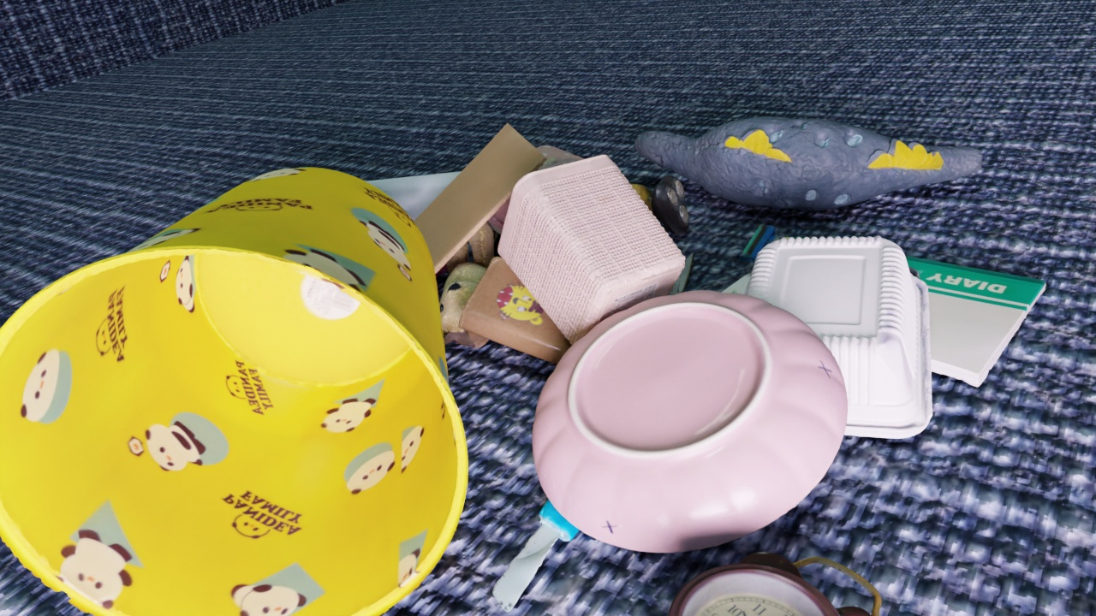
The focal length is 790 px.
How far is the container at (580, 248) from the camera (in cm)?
58.3
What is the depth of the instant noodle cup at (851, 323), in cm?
55.2
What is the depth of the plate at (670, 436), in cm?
46.9
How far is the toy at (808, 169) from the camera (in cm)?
80.5
